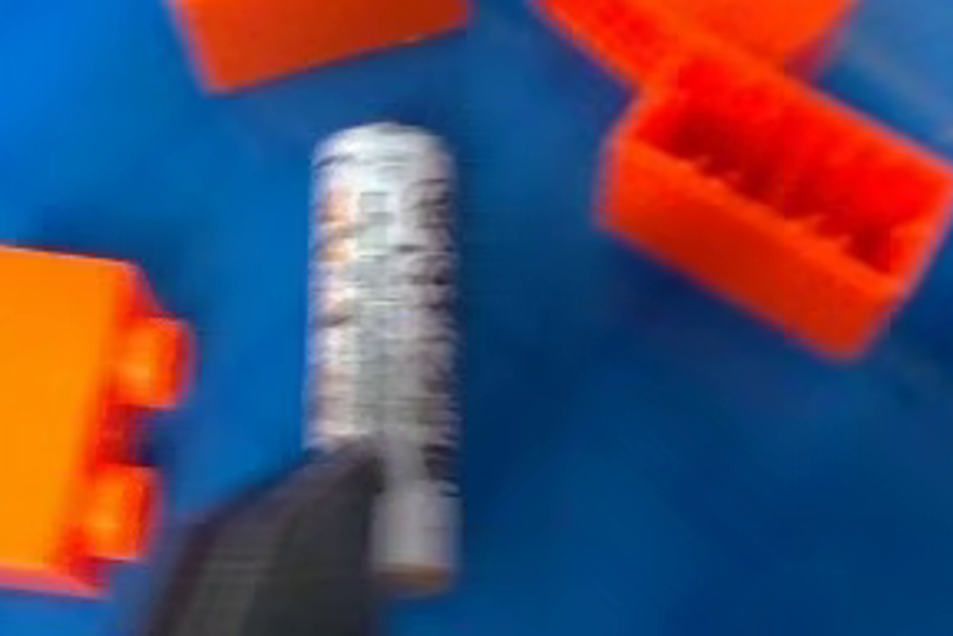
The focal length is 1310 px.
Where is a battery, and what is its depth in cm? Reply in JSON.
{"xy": [382, 329], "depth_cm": 12.8}
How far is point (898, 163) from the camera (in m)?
0.127
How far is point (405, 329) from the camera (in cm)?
12.9
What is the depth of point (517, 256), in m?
0.144
